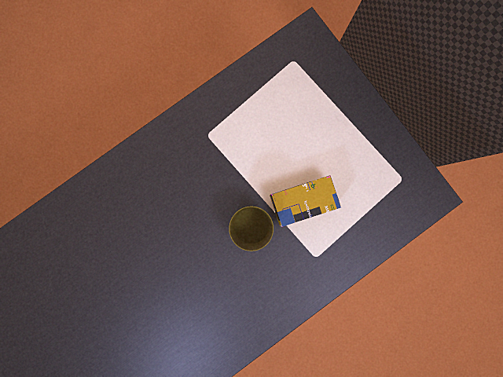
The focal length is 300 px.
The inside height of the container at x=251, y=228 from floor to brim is 0.080 metres.
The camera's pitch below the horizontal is 87°.
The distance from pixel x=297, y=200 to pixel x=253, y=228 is 0.113 metres.
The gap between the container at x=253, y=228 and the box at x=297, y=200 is 0.016 metres.
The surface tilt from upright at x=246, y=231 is 90°.
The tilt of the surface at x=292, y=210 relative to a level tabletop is 0°.
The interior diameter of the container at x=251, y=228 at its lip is 0.080 metres.
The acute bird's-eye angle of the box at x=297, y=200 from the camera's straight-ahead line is 70°.
